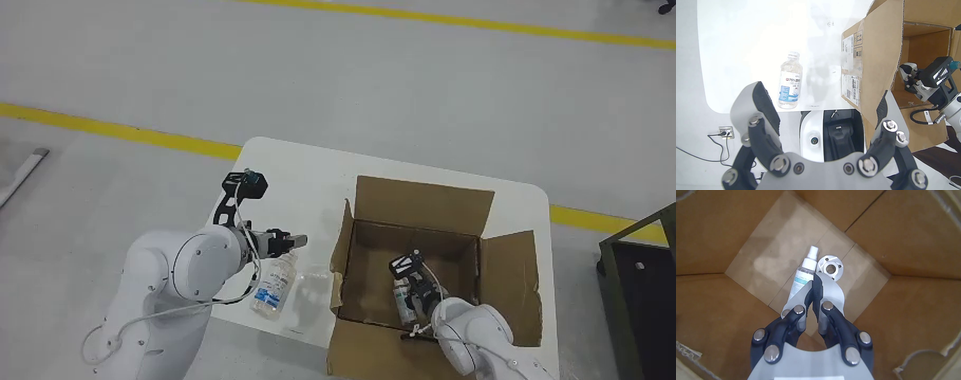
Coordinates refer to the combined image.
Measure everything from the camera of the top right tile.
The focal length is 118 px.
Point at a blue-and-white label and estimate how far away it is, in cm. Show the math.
Position in the image: (790, 81)
Endpoints: (788, 101), (791, 72)
Size in the image = sqrt((791 - 788)**2 + (101 - 72)**2) = 29 px
True size ~ 8.9 cm
Distance from the camera = focal length * true size / size in the image = 118 * 8.9 / 29 = 36.2 cm
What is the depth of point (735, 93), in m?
0.380
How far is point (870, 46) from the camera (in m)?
0.237
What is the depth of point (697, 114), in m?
0.883
